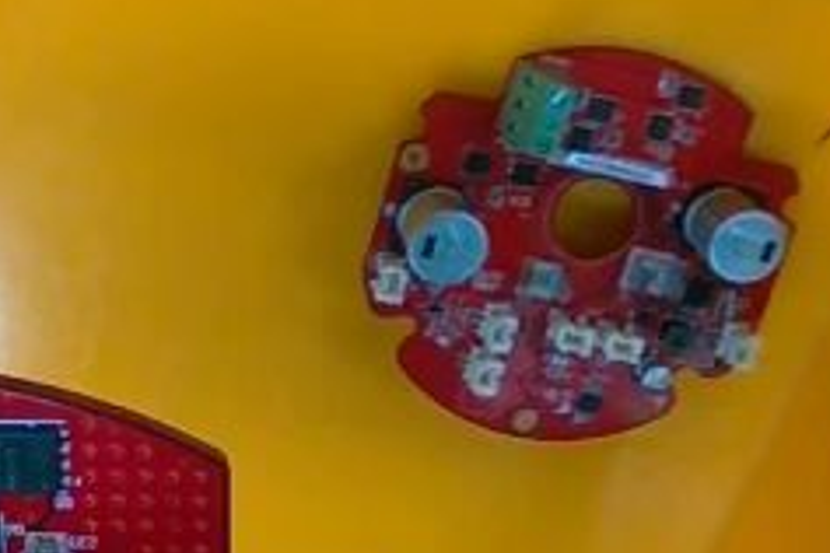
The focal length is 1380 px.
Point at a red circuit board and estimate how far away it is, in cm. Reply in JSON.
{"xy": [579, 285], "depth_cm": 30.0}
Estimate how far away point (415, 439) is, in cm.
33.0
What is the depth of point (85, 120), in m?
0.292
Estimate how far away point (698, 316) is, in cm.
30.3
